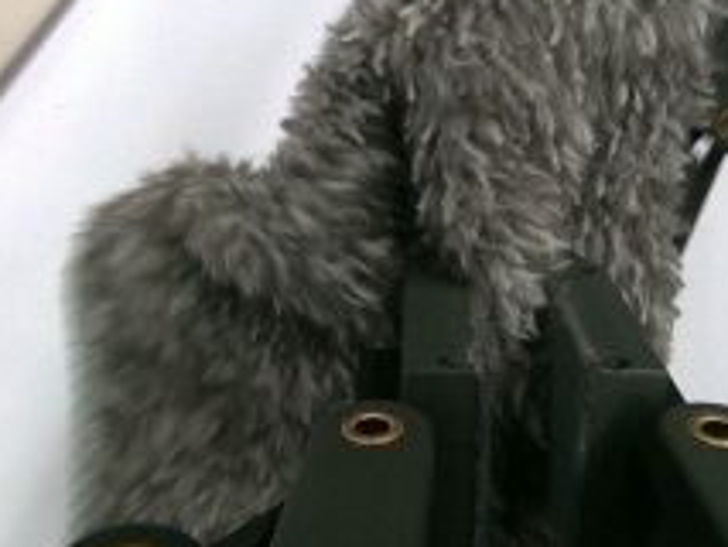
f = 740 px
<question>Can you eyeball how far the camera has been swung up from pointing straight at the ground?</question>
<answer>approx. 26 deg</answer>
